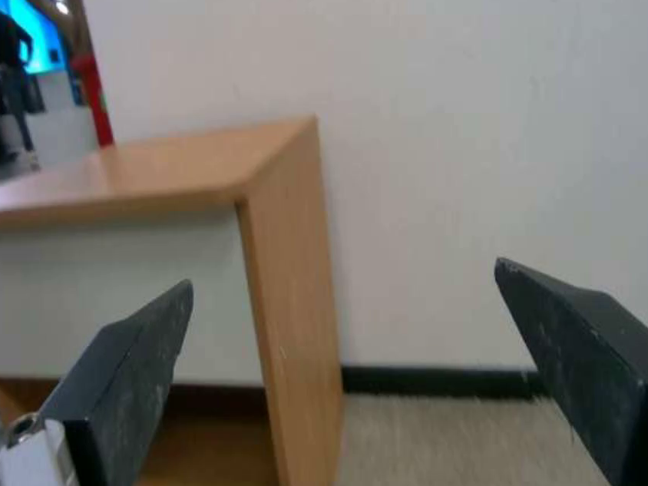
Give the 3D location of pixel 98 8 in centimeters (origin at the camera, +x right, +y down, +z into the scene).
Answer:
(-32.0, -25.0, 51.6)

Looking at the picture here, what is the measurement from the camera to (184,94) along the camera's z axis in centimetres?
53.3

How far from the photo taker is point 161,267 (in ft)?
0.910

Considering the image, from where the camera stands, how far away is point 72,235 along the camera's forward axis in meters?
0.283

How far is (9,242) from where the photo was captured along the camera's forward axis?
0.984 feet

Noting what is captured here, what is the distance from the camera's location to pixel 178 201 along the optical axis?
239 millimetres

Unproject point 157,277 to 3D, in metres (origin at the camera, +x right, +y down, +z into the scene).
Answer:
(-0.127, 0.020, 0.281)

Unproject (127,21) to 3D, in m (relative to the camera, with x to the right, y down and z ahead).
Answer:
(-0.278, -0.234, 0.516)

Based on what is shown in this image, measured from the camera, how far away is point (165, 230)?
265 millimetres

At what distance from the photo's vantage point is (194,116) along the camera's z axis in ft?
1.767

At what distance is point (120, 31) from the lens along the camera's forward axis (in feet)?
1.707

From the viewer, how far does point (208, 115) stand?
0.537m
